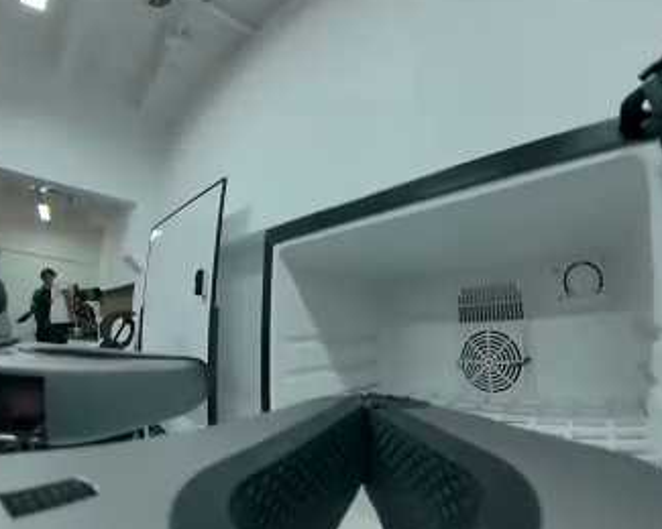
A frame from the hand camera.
- Is the camera more than 14 centimetres away from the back wall fan at (x=487, y=361)? Return a boolean.
- True
- Hey, which is nearer the camera, the spot at (x=276, y=37) or the spot at (x=127, y=196)? Answer in a sentence.
- The spot at (x=276, y=37) is in front.
- is the camera less than 400 centimetres away from the spot at (x=159, y=82)
Return a boolean.
- True
- Which one is more distant from the lens: the spot at (x=196, y=68) or the spot at (x=227, y=147)? Tell me briefly.
- Looks like the spot at (x=196, y=68).
- Could you check if the spot at (x=577, y=163) is closer to the camera than 7 centimetres? Return a boolean.
- False
